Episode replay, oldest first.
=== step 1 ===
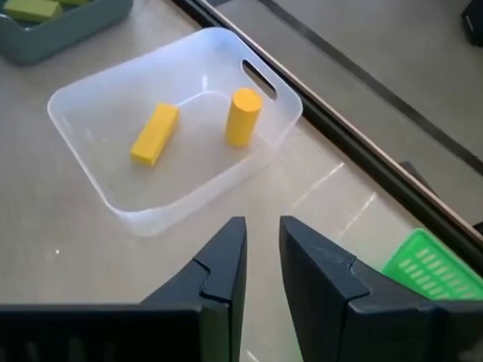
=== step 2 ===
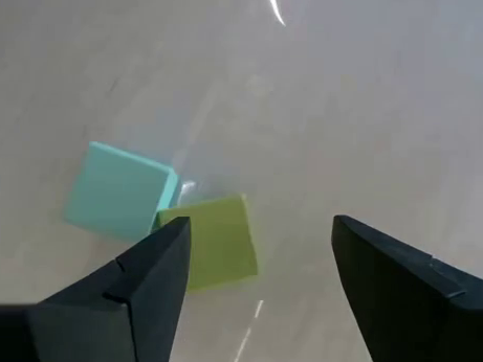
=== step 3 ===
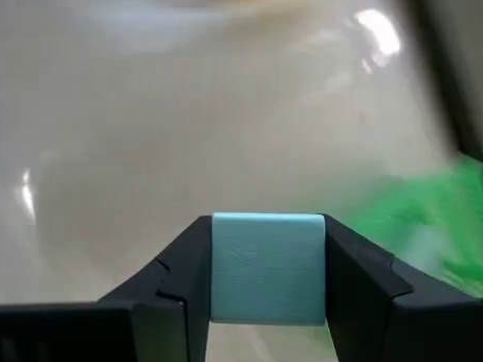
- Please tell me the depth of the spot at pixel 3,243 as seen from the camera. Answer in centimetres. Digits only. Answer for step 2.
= 13.6
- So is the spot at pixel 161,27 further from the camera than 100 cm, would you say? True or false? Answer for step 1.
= False
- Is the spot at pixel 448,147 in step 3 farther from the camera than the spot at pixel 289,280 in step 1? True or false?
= True
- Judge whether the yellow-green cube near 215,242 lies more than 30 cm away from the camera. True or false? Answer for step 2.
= False
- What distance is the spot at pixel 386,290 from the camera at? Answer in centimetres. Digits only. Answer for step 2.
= 7.7
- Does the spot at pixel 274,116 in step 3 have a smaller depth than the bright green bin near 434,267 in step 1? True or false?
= True
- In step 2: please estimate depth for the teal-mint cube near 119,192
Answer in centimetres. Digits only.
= 11.9
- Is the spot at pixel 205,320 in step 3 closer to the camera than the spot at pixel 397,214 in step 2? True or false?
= True
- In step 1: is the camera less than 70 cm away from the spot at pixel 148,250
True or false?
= True
